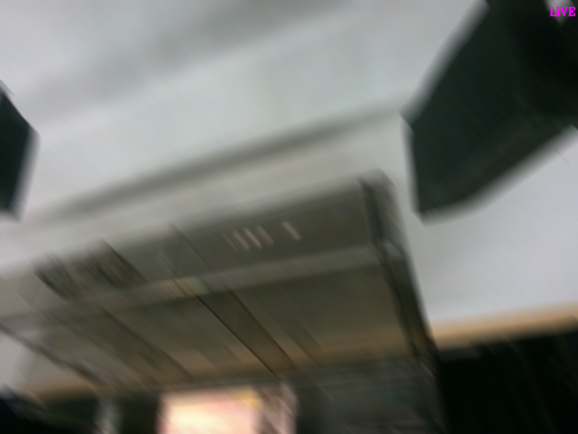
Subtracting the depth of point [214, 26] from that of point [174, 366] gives 4.3 centimetres.
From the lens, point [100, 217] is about 24.8 centimetres away.
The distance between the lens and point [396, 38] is 16.6 centimetres.
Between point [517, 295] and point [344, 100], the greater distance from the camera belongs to point [517, 295].
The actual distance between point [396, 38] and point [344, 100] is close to 3.4 centimetres.
